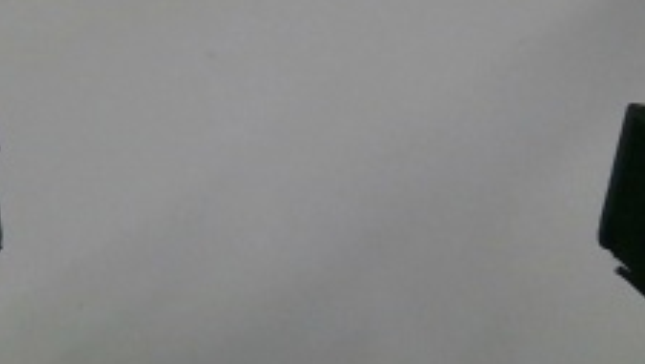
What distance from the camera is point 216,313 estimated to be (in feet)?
0.54

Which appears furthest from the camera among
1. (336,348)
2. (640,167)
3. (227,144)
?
(227,144)

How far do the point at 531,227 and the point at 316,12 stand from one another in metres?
0.12

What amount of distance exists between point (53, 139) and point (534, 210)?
15.3cm

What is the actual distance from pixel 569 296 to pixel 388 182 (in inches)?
2.22

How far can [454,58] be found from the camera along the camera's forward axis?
0.22 metres

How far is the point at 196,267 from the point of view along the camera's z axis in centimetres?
17.4

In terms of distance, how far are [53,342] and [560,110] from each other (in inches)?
6.61

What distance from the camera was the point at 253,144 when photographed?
0.658ft

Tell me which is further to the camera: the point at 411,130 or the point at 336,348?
the point at 411,130

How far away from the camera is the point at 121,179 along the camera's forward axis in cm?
19.2

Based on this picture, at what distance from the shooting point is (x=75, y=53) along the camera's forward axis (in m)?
0.23

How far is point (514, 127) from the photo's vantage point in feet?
0.67

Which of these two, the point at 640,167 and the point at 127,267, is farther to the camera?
the point at 127,267

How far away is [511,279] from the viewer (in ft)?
0.56

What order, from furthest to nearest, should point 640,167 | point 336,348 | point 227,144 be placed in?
point 227,144
point 336,348
point 640,167

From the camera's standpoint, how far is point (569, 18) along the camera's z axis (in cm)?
23.7

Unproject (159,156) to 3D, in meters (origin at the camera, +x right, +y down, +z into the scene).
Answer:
(-0.053, -0.008, 0.198)

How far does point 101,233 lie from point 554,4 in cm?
18.5

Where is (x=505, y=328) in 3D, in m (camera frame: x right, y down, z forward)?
(0.045, 0.036, 0.164)

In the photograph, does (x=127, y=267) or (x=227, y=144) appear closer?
(x=127, y=267)

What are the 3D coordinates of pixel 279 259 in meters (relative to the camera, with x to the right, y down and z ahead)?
(-0.012, 0.021, 0.175)

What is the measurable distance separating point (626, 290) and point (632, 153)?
0.09 metres
